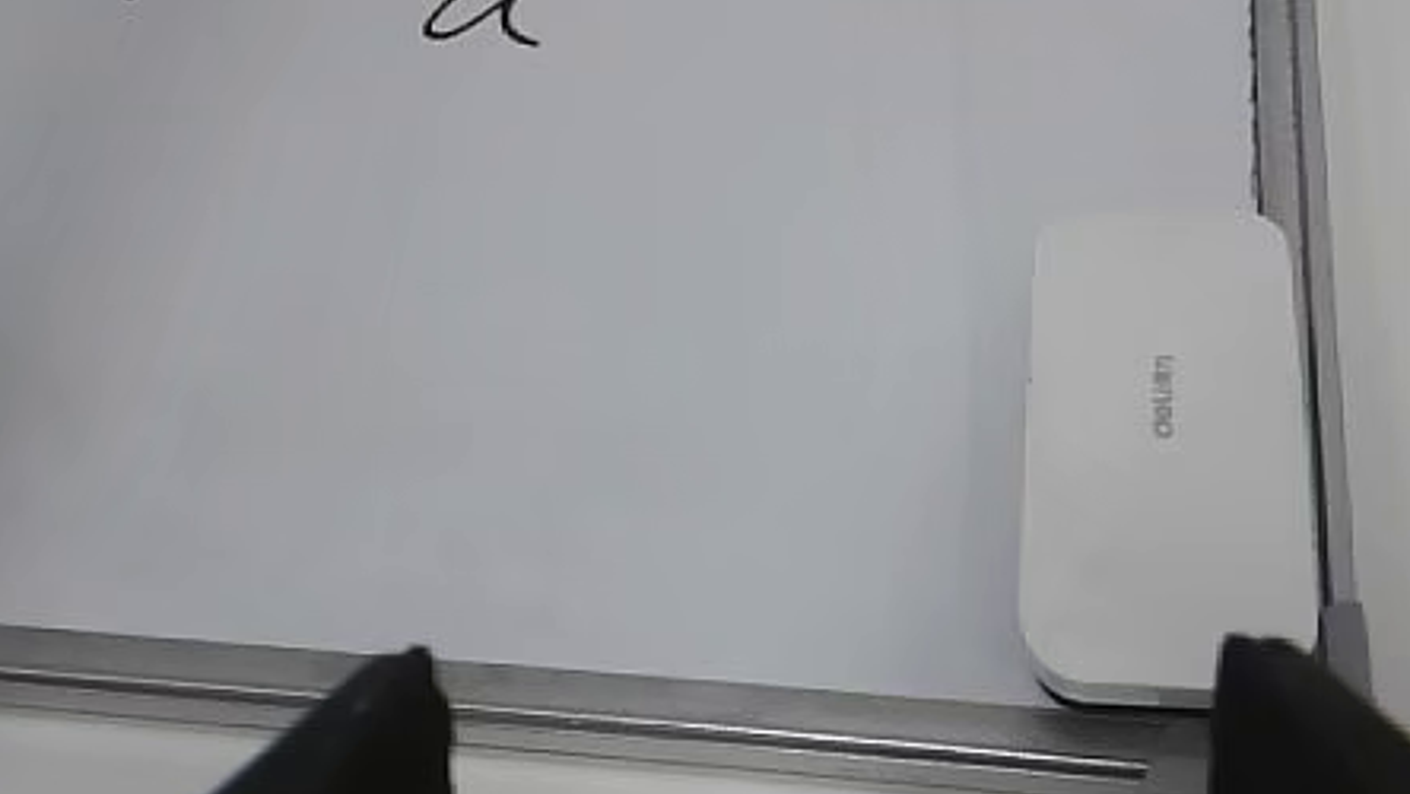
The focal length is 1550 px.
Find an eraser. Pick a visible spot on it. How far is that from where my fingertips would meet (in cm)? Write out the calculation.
Where the fingertips would meet: at (821, 749), depth: about 12.1 cm
Eraser: at (1163, 458), depth: about 34.7 cm
Ahead = object depth - fingertip depth = 34.7 - 12.1 = 22.6 cm
Right of the fingertips: about 7.4 cm
Down from the fingertips: about -1.7 cm
Distance = sqrt(ahead^2 + right^2 + down^2) = sqrt(22.6^2 + 7.4^2 + (-1.7)^2) = 23.8 cm
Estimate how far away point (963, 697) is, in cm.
35.7
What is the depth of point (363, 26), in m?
0.511
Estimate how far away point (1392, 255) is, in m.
0.421
